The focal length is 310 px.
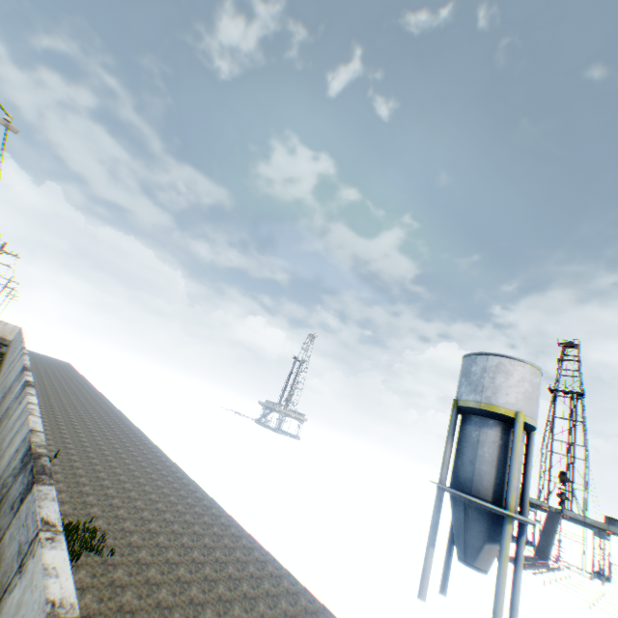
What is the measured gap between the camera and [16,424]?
712 centimetres

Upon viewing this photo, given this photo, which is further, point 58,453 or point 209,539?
point 58,453

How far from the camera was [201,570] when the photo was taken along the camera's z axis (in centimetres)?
1053

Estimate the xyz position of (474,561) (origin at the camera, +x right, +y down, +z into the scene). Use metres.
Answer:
(7.99, 12.18, 14.91)

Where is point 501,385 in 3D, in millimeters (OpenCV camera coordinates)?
(10384, 4138, 16656)

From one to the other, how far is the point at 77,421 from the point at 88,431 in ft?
7.77

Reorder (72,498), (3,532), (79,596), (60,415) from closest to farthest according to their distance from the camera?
1. (3,532)
2. (79,596)
3. (72,498)
4. (60,415)

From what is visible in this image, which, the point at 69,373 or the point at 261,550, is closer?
the point at 261,550

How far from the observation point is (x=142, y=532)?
452 inches

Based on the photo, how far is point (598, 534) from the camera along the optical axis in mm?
42156

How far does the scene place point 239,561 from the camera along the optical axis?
1204 cm

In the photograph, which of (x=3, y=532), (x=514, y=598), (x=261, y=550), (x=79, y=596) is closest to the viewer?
(x=3, y=532)

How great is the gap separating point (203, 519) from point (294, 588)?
532 centimetres

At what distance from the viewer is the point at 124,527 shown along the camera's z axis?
11.3 metres

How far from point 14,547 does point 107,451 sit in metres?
19.4

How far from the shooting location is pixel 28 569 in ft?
9.05

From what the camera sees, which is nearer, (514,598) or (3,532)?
(3,532)

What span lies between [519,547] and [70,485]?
2123 cm

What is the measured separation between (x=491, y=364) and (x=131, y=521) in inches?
735

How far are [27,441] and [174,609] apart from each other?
6577 millimetres

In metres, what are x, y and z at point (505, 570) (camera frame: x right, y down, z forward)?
(8.63, 11.47, 13.57)

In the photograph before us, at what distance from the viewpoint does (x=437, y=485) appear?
1675 centimetres

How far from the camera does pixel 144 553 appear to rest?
33.6 feet
